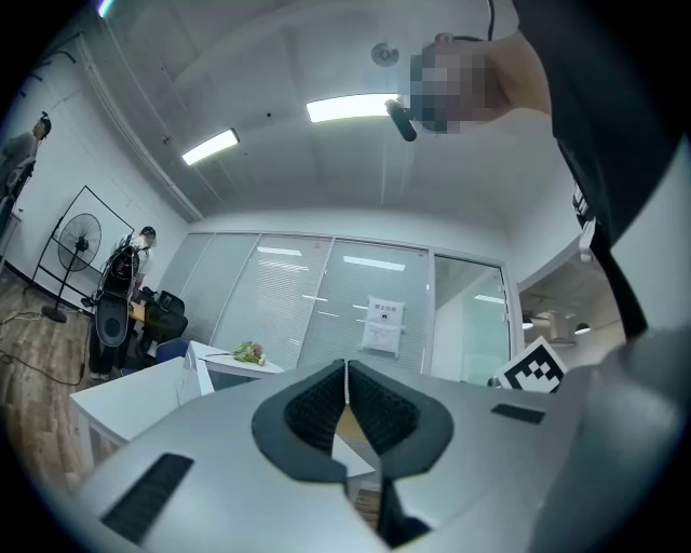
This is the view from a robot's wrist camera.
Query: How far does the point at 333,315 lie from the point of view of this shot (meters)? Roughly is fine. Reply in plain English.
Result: Depth: 1.6 metres.
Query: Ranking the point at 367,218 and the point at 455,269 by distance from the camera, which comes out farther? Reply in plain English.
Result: I'd go with the point at 367,218.
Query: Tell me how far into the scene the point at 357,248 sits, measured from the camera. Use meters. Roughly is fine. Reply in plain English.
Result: Depth: 1.9 metres.
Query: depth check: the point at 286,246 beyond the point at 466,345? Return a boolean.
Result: true
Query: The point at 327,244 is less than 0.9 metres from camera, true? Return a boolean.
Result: false
